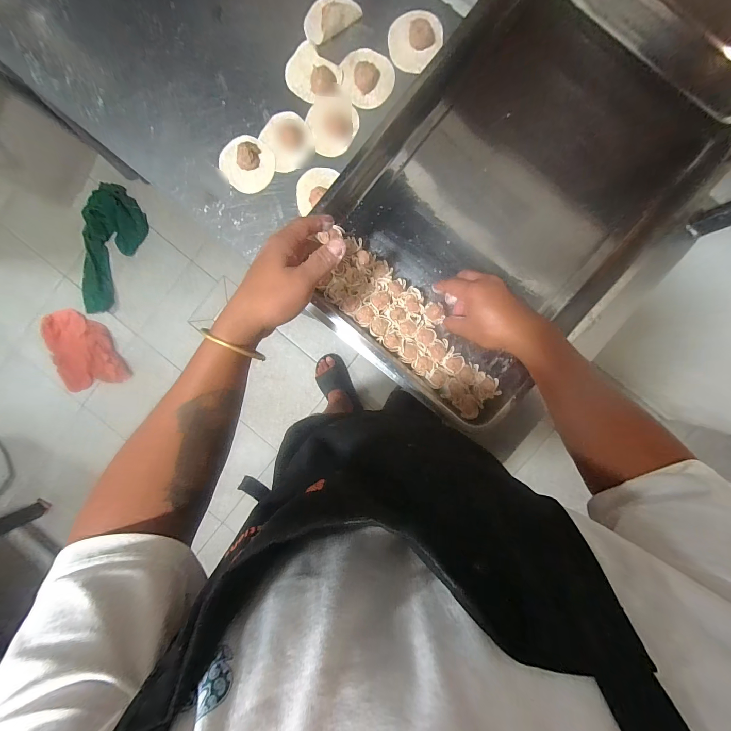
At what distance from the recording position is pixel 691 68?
1.422ft

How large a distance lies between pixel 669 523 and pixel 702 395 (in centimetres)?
101.9

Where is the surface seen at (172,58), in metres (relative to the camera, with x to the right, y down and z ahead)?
(-0.293, -0.466, 0.489)

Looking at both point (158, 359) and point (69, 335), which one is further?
point (158, 359)

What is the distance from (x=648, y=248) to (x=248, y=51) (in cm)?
64.1

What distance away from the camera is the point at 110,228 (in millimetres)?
1260

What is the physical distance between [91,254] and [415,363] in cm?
147.9

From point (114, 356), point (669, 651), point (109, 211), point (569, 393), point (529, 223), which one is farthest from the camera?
point (114, 356)

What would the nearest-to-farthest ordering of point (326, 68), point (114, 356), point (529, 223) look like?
1. point (326, 68)
2. point (529, 223)
3. point (114, 356)

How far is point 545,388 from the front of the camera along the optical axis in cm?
38.2

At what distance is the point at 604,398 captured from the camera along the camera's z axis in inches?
13.65

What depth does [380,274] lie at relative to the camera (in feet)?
1.532

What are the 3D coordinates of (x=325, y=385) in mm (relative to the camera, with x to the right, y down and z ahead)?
(-162, 82, 1293)

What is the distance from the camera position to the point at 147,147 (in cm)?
49.0

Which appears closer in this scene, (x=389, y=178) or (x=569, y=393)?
(x=569, y=393)

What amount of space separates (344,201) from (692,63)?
19.58 inches

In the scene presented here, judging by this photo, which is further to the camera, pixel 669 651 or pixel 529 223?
pixel 529 223

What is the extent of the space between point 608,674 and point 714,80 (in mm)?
688

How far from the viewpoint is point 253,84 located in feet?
1.592

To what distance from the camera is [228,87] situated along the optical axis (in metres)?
0.488

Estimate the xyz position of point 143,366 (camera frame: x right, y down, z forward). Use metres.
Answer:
(-1.020, 0.006, 1.482)

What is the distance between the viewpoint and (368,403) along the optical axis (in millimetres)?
1334

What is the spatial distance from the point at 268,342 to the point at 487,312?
1.109 m
